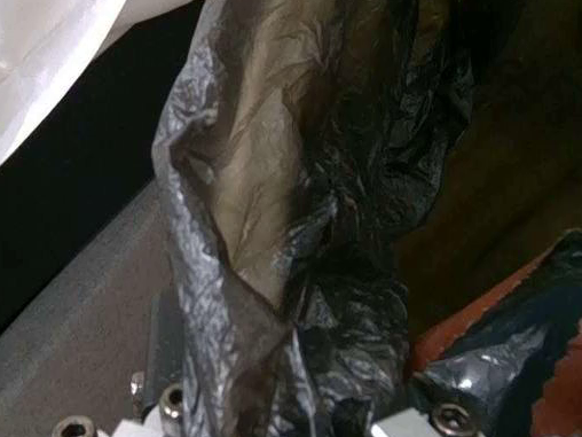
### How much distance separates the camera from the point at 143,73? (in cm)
about 53.0 cm

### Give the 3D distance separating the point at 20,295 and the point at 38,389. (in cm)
about 6.6 cm

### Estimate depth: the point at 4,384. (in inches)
about 17.4 in

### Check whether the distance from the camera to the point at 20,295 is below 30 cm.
nope

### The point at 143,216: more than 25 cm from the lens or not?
yep

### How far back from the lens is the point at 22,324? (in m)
about 0.479 m

